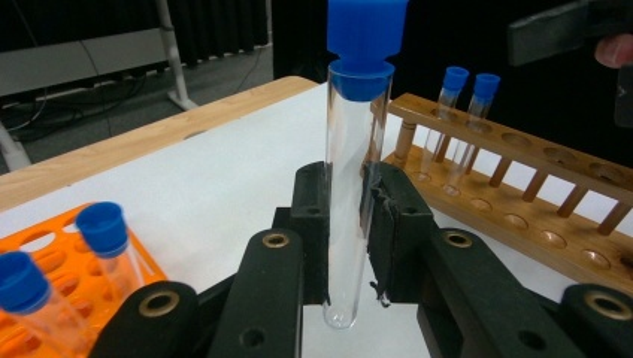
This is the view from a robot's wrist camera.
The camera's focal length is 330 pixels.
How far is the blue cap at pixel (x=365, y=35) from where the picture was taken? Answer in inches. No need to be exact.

2 in

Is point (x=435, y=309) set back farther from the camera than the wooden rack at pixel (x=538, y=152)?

no

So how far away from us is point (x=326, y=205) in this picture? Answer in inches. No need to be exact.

3 in

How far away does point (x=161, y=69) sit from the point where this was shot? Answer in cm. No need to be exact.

205 cm

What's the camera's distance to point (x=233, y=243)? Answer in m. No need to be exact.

0.27 m

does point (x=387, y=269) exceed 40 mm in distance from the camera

yes

